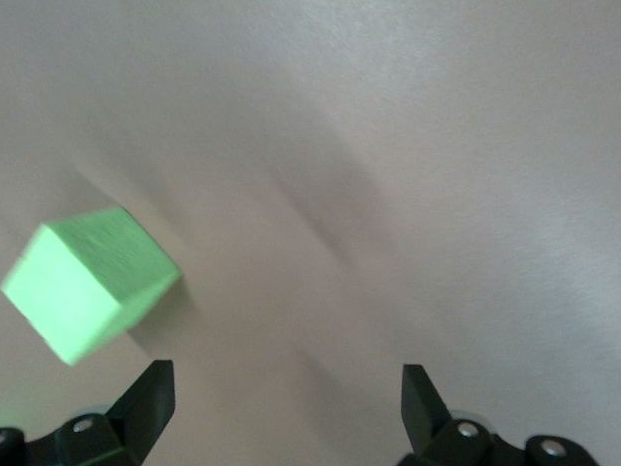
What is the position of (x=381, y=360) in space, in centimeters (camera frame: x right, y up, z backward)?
(4.5, -8.1, -24.4)

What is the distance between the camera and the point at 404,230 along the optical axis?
0.221 metres

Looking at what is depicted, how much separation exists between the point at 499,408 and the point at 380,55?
0.217 m

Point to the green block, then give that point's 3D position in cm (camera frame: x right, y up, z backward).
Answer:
(89, 281), at (-11.9, -2.6, -20.8)

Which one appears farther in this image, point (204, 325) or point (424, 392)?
point (204, 325)

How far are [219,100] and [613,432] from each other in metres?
0.300

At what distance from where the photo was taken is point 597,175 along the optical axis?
7.58 inches

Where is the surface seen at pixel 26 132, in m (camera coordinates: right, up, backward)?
(-0.195, 0.069, -0.265)

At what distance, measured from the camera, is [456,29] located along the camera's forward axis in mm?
192

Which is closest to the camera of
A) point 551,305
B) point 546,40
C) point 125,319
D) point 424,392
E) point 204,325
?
point 424,392

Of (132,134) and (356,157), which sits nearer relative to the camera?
(356,157)

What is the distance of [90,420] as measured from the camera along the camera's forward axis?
4.18 inches

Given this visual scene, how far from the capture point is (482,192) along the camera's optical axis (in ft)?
0.679

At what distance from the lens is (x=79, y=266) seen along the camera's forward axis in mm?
208

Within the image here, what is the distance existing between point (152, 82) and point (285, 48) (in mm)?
86

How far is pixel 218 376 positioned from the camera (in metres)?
0.276

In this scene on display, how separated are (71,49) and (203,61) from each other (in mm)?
91

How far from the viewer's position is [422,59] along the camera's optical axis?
0.652 feet
